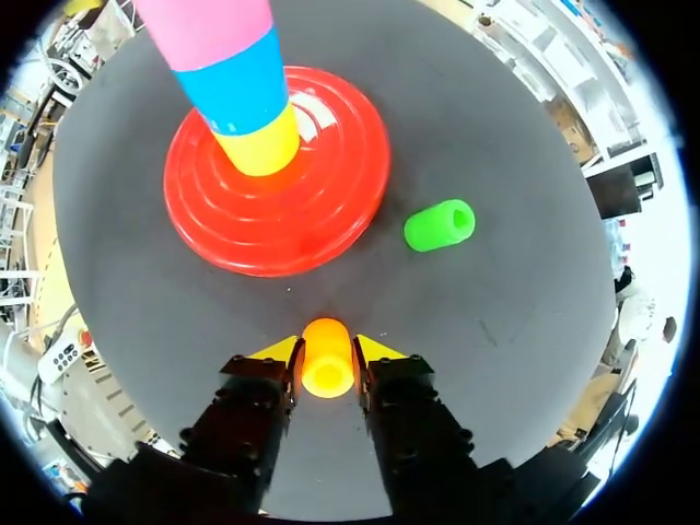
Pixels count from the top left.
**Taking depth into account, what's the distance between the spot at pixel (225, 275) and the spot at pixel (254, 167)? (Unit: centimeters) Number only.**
7.8

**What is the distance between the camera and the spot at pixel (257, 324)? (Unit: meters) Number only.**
0.153

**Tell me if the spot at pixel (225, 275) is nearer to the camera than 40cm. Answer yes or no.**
yes

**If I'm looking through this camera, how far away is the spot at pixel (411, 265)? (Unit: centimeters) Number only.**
16.0

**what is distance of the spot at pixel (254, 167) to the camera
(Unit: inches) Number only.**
4.8

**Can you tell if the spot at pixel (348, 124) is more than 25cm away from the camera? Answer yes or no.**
no

